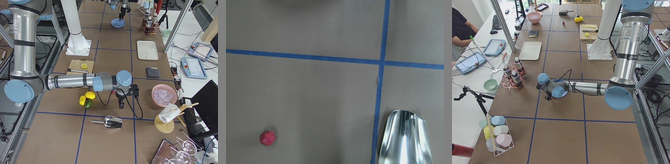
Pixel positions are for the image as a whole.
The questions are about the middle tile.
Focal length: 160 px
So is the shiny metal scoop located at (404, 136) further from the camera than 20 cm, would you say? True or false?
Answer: true
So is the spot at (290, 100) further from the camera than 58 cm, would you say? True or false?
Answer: false
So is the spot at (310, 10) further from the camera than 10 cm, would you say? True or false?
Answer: true
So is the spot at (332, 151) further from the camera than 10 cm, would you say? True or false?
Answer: true
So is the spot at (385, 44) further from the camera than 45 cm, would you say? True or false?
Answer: false
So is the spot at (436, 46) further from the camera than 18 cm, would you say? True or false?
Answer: true
